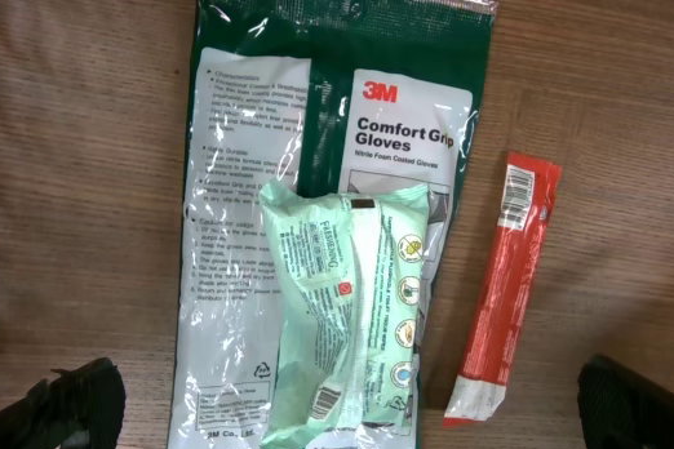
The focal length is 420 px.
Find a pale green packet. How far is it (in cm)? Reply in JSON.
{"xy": [344, 238], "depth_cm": 18.0}
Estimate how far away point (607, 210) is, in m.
0.237
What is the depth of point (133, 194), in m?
0.205
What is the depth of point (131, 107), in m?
0.200
